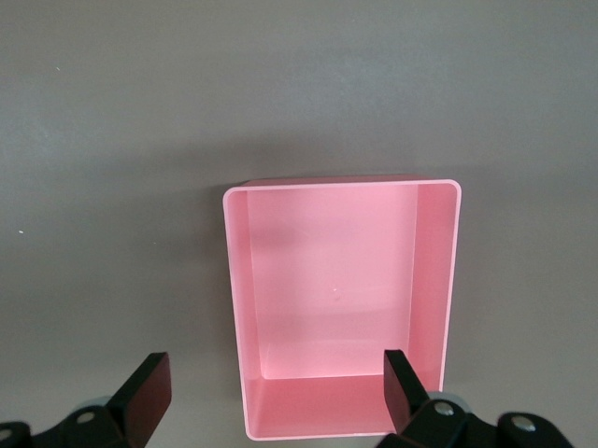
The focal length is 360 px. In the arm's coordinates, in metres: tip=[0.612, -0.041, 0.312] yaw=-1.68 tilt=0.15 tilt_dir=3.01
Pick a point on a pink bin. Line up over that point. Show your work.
Pink bin: at (341, 261)
Going straight down, the gripper lands at: (290, 207)
Gap right in the image ≈ 0.067 m
Gap up in the image ≈ -0.075 m
Image right, in the arm's axes = (cos(yaw), sin(yaw)) = (cos(-1.68), sin(-1.68)) = (-0.109, -0.994)
Image up, in the arm's axes = (-sin(yaw), cos(yaw)) = (0.994, -0.109)
Move = gap right × image right + gap up × image up = 0.067 × (-0.109, -0.994) + (-0.075) × (0.994, -0.109) = (-0.082, -0.058) m
New position = tip + move = (0.612, -0.041) + (-0.082, -0.058) = (0.530, -0.099) m
Length of the move = √((-0.082)² + (-0.058)²) = 0.100 m
Lined up before the move (within 0.02 m)? 0.100 ≥ 0.02, so no
